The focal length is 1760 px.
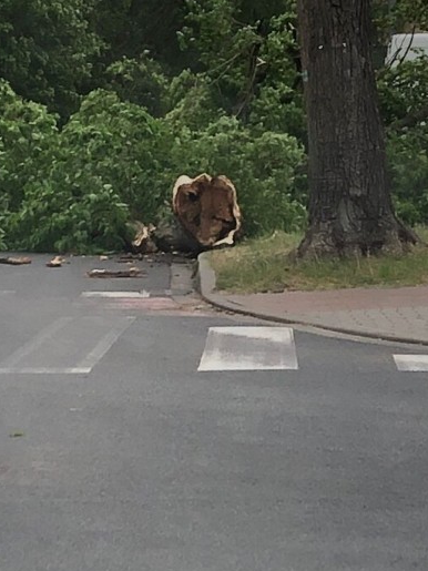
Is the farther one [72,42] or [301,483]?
[72,42]

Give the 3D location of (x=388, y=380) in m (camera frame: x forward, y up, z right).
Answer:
(10.27, -0.55, 1.01)

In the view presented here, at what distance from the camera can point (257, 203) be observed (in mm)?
19817

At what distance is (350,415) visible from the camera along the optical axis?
29.8 ft

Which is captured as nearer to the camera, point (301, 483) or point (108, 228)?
point (301, 483)

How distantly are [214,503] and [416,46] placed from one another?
716 inches

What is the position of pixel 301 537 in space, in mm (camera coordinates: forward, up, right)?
(6413, -908, 313)

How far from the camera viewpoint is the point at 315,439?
839cm

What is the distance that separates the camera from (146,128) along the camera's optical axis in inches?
808

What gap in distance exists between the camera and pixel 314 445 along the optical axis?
27.0ft

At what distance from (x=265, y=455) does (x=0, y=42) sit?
46299 millimetres

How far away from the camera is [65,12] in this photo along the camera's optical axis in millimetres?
54021

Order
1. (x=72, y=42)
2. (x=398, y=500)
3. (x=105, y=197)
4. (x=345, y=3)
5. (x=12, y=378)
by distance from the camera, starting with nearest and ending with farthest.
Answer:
(x=398, y=500)
(x=12, y=378)
(x=345, y=3)
(x=105, y=197)
(x=72, y=42)

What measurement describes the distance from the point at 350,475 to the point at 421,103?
603 inches

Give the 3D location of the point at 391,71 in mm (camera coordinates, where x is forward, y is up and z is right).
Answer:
(22389, 2719, 2261)

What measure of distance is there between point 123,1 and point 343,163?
46.1m

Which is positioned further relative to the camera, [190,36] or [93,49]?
[93,49]

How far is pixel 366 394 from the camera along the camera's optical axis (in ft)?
32.1

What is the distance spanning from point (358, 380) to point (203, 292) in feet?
15.8

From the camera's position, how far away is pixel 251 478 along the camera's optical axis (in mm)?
7473

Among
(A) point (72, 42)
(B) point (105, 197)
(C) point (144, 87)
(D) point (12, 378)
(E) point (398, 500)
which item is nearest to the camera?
(E) point (398, 500)

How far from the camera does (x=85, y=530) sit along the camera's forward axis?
6.56 meters

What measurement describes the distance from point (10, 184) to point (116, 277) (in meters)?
4.06
